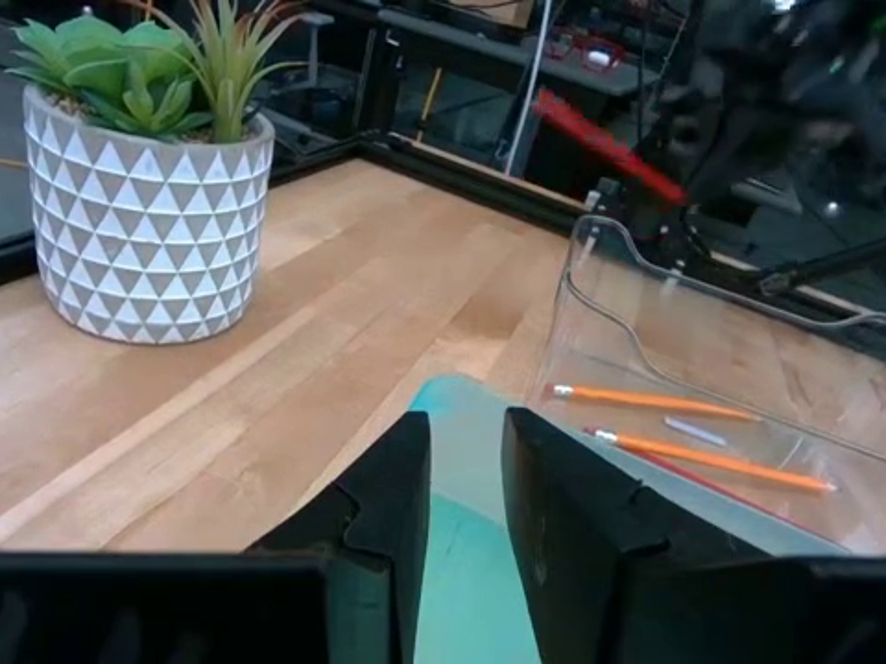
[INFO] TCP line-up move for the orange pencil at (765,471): right by 226 millimetres / down by 165 millimetres
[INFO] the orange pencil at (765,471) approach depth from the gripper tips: 248 millimetres
